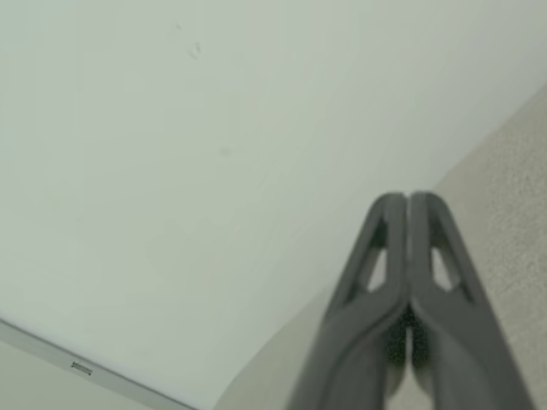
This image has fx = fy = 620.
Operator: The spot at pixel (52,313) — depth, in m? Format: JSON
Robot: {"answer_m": 1.157}
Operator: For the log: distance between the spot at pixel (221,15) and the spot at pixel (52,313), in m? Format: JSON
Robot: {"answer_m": 0.691}
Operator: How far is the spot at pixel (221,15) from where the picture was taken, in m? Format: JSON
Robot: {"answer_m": 0.679}
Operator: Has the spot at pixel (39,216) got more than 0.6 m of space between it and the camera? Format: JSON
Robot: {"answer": true}
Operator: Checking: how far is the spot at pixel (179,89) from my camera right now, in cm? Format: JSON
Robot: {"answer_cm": 76.0}
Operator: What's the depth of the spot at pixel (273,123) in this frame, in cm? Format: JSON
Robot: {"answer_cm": 74.9}
